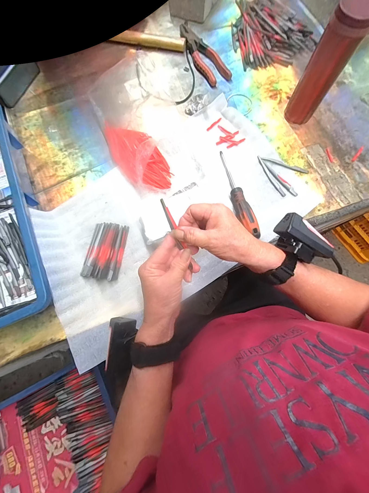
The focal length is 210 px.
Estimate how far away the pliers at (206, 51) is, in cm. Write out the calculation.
Opposite edges: (183, 22), (228, 82)
Physical span across the view ~ 18.3 cm
Apparent span = sqrt((228 - 183)**2 + (82 - 22)**2) = 75 px
Depth = focal length * physical span / apparent span = 210 * 18.3 / 75 = 51.2 cm
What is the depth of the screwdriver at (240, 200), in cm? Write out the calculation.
Opposite edges: (219, 155), (260, 235)
Physical span across the view ~ 17.6 cm
Apparent span = sqrt((260 - 219)**2 + (235 - 155)**2) = 90 px
Depth = focal length * physical span / apparent span = 210 * 17.6 / 90 = 41.1 cm
